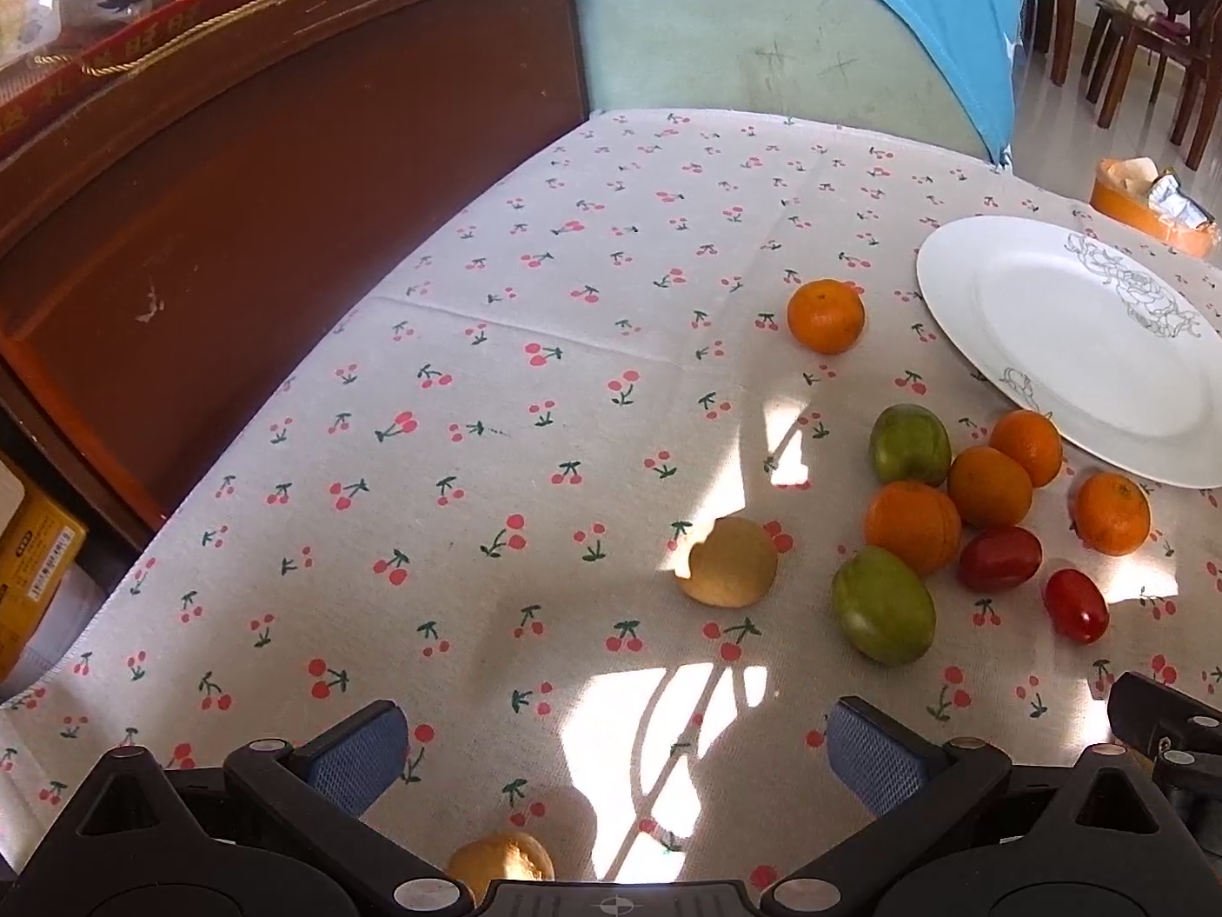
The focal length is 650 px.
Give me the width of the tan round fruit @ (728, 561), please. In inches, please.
1
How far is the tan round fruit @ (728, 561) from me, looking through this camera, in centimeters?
18
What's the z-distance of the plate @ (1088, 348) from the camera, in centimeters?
25
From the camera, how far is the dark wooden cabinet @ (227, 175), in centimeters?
21
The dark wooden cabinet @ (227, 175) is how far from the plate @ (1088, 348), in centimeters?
41
